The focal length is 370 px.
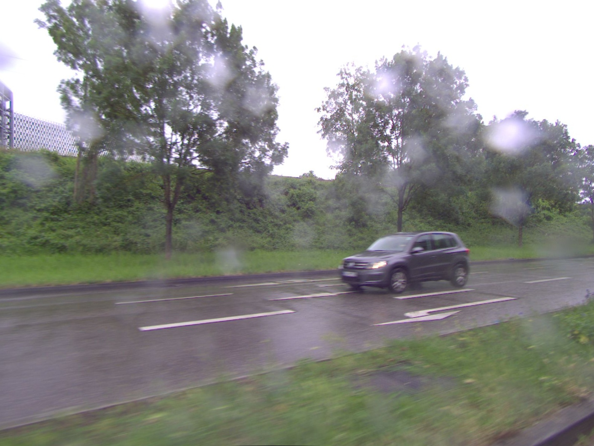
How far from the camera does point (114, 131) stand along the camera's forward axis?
1439 centimetres

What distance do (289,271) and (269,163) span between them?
5059mm

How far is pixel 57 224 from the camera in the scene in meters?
18.1

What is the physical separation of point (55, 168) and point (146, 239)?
9.07m

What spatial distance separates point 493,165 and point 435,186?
13.2 meters

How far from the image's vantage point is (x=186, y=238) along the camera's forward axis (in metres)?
20.0

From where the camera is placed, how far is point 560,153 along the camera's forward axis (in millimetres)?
29131

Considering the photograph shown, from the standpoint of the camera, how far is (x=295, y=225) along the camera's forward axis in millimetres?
26097

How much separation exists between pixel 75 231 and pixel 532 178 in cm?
3206

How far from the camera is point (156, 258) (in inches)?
593

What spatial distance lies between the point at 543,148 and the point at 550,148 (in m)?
0.59

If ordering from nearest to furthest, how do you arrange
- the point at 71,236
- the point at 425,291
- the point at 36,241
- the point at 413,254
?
the point at 425,291 < the point at 413,254 < the point at 36,241 < the point at 71,236

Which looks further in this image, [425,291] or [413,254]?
[413,254]

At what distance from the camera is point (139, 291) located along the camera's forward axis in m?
11.6

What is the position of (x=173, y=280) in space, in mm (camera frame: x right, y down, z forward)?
(-4107, 1818, 11874)

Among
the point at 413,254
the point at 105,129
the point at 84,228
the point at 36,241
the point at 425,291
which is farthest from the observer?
the point at 84,228

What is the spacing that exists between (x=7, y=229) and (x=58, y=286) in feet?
32.9

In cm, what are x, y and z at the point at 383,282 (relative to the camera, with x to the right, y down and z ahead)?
(253, 168, 1088)

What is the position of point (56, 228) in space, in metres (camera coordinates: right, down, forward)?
(-11.60, 0.26, 17.04)

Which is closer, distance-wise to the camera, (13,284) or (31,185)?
(13,284)

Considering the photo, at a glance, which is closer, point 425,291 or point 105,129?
point 425,291

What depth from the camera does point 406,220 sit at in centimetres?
3286

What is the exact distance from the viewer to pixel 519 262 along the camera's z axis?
81.8 feet
